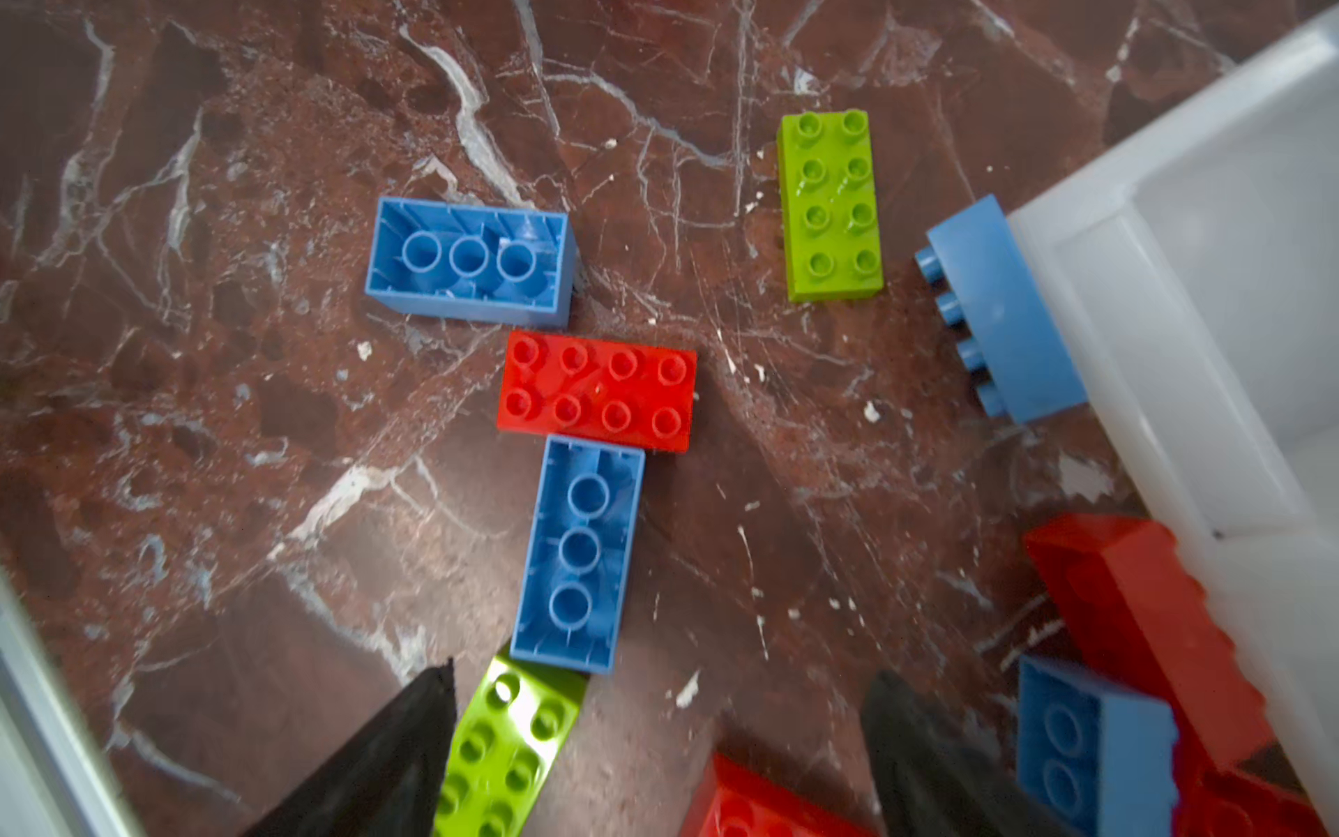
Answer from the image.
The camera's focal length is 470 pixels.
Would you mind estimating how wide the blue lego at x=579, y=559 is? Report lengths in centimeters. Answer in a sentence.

A grasp on the blue lego at x=579, y=559 requires a jaw opening of about 3.3 cm.

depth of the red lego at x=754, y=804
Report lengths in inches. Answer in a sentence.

The red lego at x=754, y=804 sits 5.7 in from the camera.

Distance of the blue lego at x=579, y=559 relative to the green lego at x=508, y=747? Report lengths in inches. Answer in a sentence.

As the crow flies, the green lego at x=508, y=747 to the blue lego at x=579, y=559 is 2.2 in.

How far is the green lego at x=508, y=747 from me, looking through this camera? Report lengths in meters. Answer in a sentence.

The estimated depth of the green lego at x=508, y=747 from the camera is 0.146 m.

